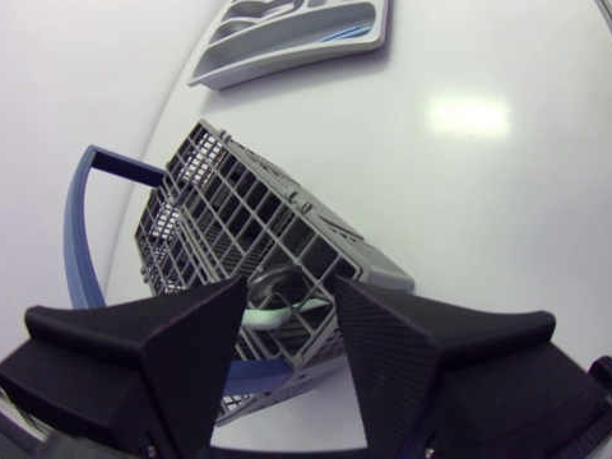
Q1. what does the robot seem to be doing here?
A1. sorting cutlery, by the look of it

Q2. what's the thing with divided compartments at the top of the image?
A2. a cutlery tray

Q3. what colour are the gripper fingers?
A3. black

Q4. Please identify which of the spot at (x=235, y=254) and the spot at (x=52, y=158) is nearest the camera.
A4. The spot at (x=235, y=254).

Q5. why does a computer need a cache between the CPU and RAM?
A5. RAM is much slower than the CPU, so a cache keeps frequently used data close by to cut waiting time.

